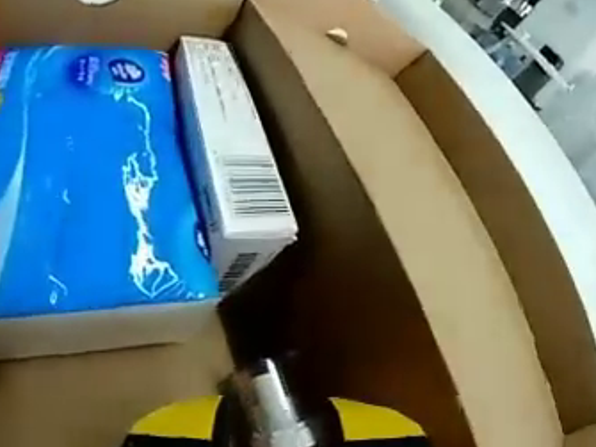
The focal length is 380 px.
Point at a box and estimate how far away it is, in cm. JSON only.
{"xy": [251, 223], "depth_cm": 12.5}
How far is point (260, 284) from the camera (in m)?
0.163
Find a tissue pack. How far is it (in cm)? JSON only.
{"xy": [73, 241], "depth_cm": 10.4}
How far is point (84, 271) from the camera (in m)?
0.101
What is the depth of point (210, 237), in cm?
12.8
